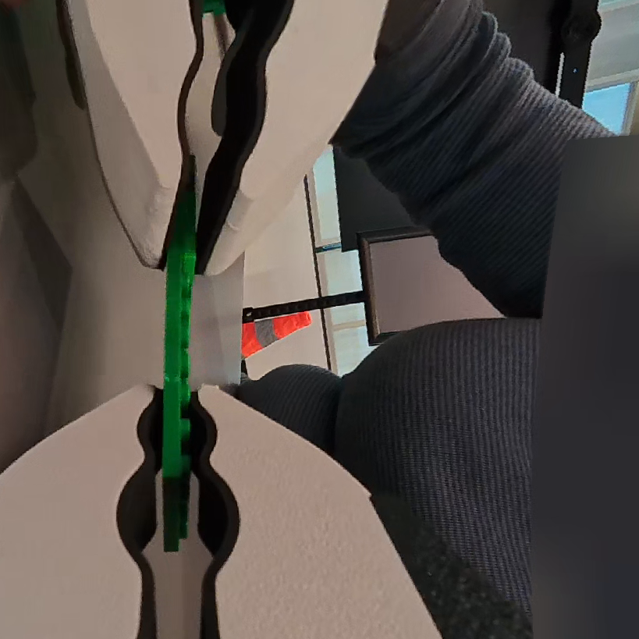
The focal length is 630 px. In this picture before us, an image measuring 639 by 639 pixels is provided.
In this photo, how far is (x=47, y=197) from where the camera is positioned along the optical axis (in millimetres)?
167

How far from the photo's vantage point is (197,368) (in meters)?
0.333

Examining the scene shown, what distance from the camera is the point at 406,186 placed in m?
0.431

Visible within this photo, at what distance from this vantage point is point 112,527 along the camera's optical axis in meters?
0.081

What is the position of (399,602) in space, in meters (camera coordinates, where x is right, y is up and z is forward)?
(0.010, -0.035, 0.077)

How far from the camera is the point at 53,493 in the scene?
0.085 m

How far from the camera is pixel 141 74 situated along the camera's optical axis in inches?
5.00

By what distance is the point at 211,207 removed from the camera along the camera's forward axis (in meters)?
0.146

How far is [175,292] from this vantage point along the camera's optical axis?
0.132 meters

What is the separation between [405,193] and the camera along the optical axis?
438mm
